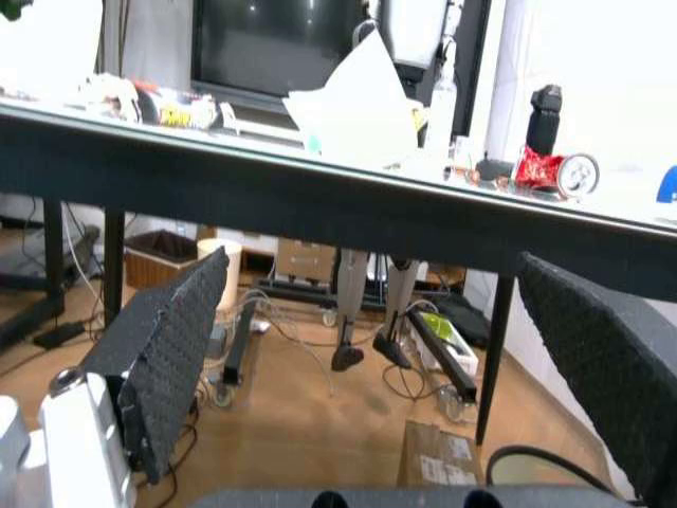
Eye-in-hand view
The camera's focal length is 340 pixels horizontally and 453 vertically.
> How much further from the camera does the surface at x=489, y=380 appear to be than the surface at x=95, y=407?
106.2 centimeters
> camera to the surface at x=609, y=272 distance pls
27.4 centimeters
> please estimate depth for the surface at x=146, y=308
8.2 centimeters
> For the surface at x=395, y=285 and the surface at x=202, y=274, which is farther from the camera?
the surface at x=395, y=285
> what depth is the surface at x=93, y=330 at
155.5 centimeters
